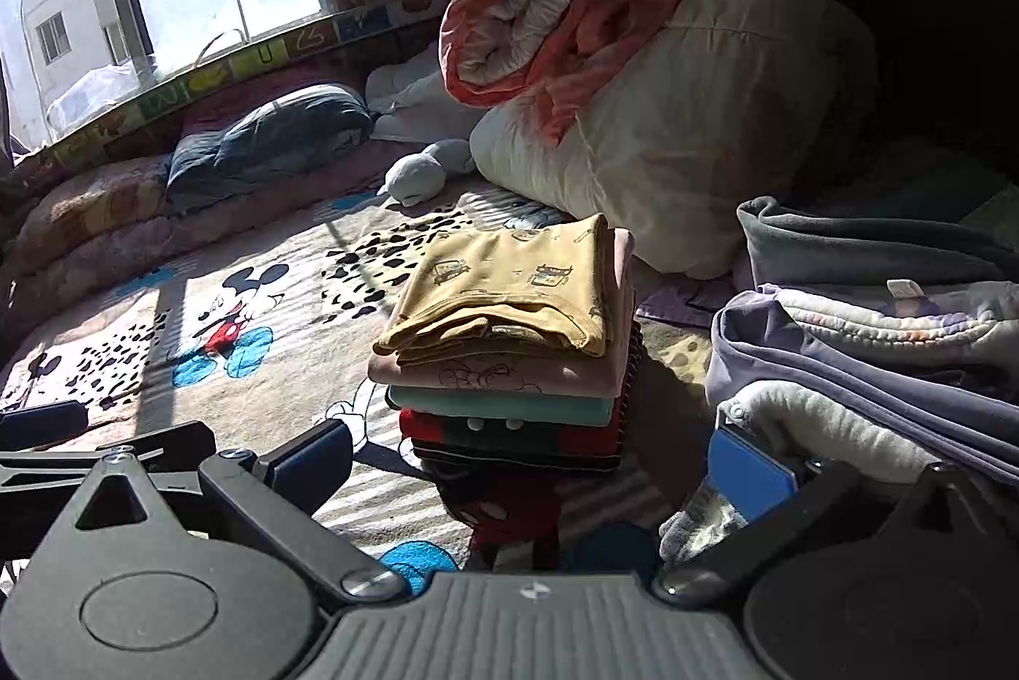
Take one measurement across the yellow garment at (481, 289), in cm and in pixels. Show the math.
Physical size: about 16.5 cm
Edge pixels: (404, 292), (604, 285)
Size in the image = sqrt((604 - 404)^2 + (292 - 285)^2) = 200 px
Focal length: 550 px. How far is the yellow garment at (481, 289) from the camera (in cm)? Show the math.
Depth = focal length * physical size / size in the image = 550 * 16.5 / 200 = 45.4 cm
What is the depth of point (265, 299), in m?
0.824
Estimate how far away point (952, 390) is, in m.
0.243
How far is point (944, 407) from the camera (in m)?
0.243
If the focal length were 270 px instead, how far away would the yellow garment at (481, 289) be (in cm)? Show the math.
Depth = focal length * physical size / size in the image = 270 * 16.5 / 200 = 22.3 cm
